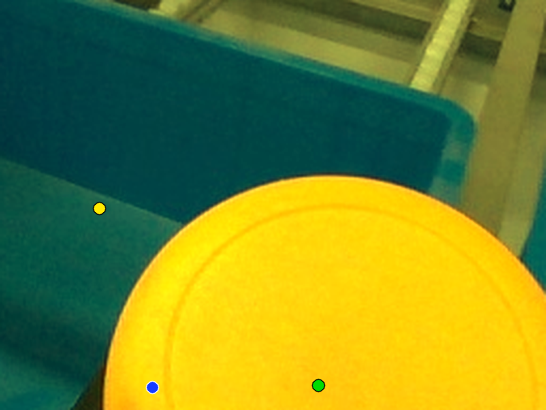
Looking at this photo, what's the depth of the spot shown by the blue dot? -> 2.5 inches
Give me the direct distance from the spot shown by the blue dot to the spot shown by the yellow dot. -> 22.7 inches
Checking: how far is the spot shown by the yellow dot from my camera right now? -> 24.7 inches
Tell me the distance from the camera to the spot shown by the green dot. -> 2.6 inches
